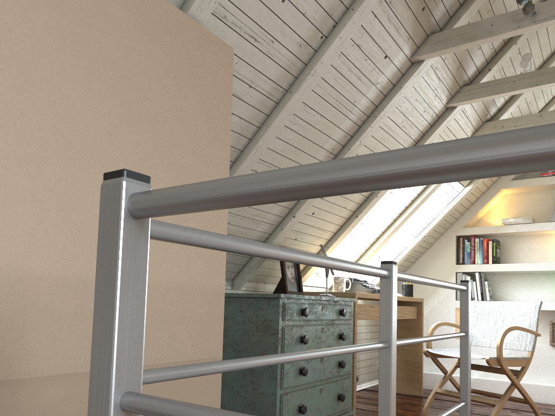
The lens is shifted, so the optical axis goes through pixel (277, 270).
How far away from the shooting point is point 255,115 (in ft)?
6.31

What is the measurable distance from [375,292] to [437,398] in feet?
4.09

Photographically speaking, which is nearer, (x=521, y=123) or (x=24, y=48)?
(x=24, y=48)

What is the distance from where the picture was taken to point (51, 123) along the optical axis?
1.03 meters

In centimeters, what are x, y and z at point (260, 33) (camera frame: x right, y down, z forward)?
(-6, -82, 165)

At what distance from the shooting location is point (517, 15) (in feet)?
6.46

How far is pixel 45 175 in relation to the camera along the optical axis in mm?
1023

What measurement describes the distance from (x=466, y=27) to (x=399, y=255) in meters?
2.24

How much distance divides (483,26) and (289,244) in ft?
4.77

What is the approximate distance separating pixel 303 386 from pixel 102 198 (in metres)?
2.05

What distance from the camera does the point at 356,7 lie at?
1771mm

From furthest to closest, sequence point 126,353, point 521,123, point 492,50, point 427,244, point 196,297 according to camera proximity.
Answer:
point 427,244, point 521,123, point 492,50, point 196,297, point 126,353

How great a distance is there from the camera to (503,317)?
3241mm

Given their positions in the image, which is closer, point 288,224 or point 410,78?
point 410,78

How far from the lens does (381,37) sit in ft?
6.60

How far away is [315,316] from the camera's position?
8.00 ft

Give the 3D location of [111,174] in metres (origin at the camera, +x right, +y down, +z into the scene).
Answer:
(-0.15, -0.08, 0.42)

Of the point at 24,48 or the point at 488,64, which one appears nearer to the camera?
the point at 24,48

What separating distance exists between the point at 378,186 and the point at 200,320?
3.85 feet

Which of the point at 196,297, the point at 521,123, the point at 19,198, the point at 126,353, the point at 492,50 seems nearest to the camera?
the point at 126,353

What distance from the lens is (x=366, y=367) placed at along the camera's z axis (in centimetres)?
431

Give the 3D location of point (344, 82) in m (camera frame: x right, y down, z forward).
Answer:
(0.29, -0.82, 2.08)

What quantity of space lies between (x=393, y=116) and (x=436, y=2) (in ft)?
1.86
